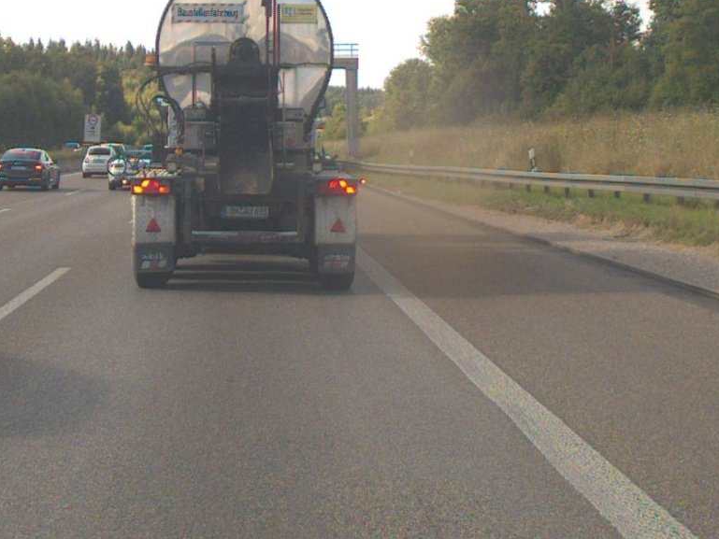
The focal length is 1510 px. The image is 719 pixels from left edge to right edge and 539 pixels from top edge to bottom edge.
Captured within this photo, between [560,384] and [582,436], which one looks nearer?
[582,436]

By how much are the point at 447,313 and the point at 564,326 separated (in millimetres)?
1367

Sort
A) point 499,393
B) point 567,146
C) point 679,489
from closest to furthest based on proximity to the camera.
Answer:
1. point 679,489
2. point 499,393
3. point 567,146

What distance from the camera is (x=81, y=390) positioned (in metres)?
9.68

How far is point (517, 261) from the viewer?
2089cm

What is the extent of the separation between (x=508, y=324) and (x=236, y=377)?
3908 millimetres

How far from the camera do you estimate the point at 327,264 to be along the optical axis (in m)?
16.0

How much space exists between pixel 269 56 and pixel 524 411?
27.1 feet

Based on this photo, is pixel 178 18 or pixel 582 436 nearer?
pixel 582 436

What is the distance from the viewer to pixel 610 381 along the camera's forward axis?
1019 cm

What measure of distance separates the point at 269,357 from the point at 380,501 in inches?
178

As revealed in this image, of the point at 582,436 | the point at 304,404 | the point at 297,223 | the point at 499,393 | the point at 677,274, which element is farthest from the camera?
the point at 677,274

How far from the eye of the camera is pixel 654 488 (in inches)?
279

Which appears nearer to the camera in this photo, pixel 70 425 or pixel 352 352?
pixel 70 425

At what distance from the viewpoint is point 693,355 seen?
1158 centimetres

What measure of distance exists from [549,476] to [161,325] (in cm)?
641

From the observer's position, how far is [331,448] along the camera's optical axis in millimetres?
7806

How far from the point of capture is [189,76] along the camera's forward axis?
16.4 metres

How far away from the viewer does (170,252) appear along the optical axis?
625 inches

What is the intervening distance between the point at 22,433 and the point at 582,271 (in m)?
12.0

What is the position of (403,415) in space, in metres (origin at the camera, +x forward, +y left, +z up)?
(8.82, -0.25, -0.80)

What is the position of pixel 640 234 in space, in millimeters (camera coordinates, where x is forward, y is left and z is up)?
(26670, -4885, 589)

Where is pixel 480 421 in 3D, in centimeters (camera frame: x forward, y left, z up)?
(875, -68, -82)
